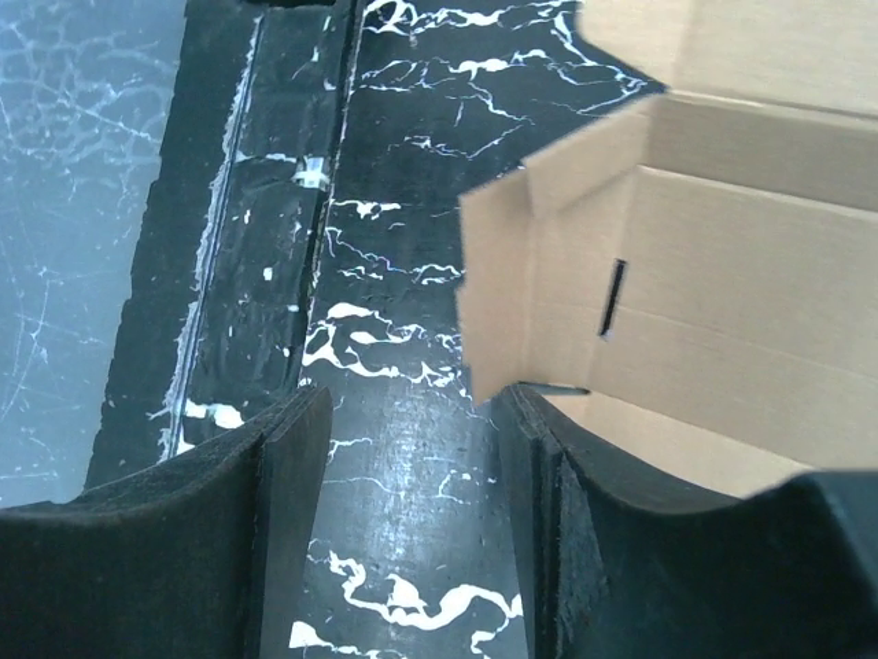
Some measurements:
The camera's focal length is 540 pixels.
Hand placement for shoving the lid at (805, 54) away from the gripper: left or right side of it, from the camera's view? Return JSON. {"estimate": "left"}
Which way should I slide the crop box to centre the lid at (805, 54), left or right? Return JSON. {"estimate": "right"}
